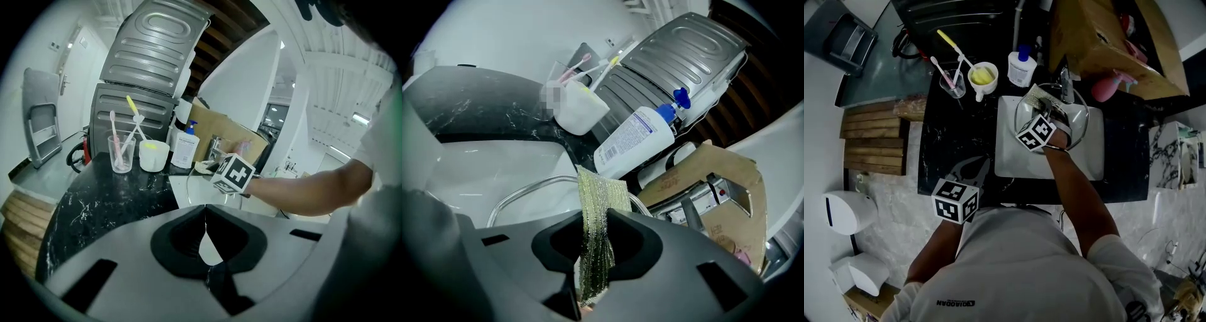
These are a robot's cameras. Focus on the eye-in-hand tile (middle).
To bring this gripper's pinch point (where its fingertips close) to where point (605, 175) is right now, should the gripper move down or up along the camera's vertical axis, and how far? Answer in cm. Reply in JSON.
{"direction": "up", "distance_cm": 2.5}

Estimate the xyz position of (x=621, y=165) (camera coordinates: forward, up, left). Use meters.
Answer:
(0.154, -0.009, -0.031)

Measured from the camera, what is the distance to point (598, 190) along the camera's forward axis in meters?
0.105

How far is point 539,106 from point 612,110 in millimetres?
422

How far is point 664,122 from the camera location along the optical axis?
11.7 cm

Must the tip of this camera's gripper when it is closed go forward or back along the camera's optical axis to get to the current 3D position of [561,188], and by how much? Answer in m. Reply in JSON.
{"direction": "forward", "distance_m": 0.036}

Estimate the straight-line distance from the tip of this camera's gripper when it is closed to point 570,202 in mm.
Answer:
58

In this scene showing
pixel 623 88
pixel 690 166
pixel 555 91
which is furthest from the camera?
pixel 623 88

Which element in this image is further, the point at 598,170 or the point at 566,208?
the point at 598,170

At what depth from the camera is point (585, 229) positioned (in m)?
0.081

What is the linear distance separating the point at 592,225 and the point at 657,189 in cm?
35.7

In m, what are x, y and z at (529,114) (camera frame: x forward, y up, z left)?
(0.142, 0.087, 0.136)

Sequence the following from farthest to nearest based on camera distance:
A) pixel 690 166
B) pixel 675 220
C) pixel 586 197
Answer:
pixel 690 166 → pixel 675 220 → pixel 586 197

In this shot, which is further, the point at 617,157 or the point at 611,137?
the point at 611,137

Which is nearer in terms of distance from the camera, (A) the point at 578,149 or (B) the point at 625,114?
(A) the point at 578,149

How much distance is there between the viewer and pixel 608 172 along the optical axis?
16.7 centimetres

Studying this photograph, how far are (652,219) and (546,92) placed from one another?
0.224 m

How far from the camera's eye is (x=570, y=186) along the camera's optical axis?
0.483 feet

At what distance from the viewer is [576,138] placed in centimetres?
20.3

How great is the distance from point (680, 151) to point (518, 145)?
49.61 inches

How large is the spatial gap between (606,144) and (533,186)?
145mm

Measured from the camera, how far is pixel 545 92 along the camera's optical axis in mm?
127

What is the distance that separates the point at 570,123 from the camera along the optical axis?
178 millimetres

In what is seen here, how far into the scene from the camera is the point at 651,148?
0.127 metres

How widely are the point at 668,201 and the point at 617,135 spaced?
15.1 centimetres

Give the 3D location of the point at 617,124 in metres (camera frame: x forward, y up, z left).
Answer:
(0.503, 0.198, -0.083)

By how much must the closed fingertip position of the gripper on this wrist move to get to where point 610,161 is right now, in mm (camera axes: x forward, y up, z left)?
(55, 53, -22)
